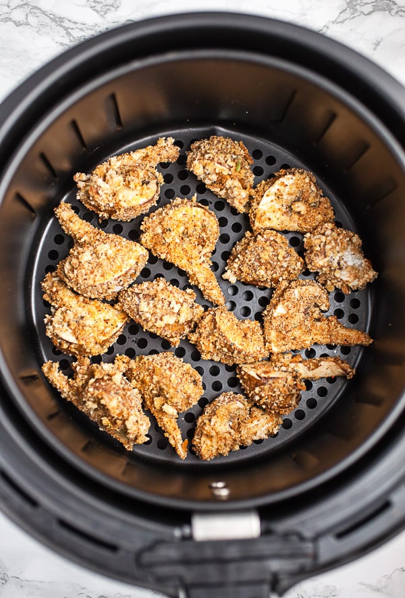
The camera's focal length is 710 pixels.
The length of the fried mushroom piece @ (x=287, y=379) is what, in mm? 57 mm
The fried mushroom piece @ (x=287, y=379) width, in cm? 2.9 cm
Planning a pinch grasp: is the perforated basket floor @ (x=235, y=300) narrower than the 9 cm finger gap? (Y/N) N
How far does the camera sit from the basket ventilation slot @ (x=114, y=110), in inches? 14.3 in
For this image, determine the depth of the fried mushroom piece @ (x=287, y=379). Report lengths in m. 0.370 m
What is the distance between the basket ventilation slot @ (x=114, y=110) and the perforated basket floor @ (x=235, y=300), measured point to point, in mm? 119 mm
